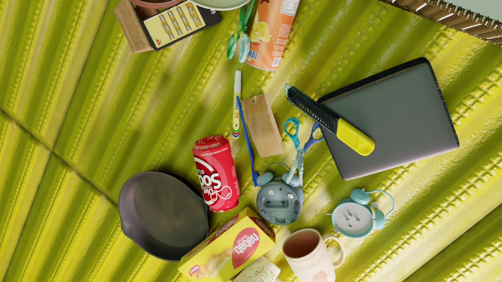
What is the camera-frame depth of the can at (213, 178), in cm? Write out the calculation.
Edges: (208, 136), (225, 211)
True size parallel to the image plane ≈ 15.4 cm
Size in the image = sqrt((225 - 208)^2 + (211 - 136)^2) = 77 px
Focal length ≈ 360 px
Distance from the camera = focal length * true size / size in the image = 360 * 15.4 / 77 = 72.0 cm
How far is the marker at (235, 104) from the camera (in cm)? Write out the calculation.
Edges: (238, 70), (235, 138)
True size parallel to the image plane ≈ 13.2 cm
Size in the image = sqrt((238 - 235)^2 + (138 - 70)^2) = 68 px
Distance from the camera = focal length * true size / size in the image = 360 * 13.2 / 68 = 69.9 cm
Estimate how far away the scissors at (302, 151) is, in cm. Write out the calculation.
Edges: (298, 120), (300, 185)
True size parallel to the image plane ≈ 12.0 cm
Size in the image = sqrt((300 - 298)^2 + (185 - 120)^2) = 65 px
Distance from the camera = focal length * true size / size in the image = 360 * 12.0 / 65 = 66.5 cm
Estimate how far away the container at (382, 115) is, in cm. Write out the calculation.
Edges: (326, 143), (444, 100)
True size parallel to the image plane ≈ 20.4 cm
Size in the image = sqrt((444 - 326)^2 + (143 - 100)^2) = 126 px
Distance from the camera = focal length * true size / size in the image = 360 * 20.4 / 126 = 58.3 cm
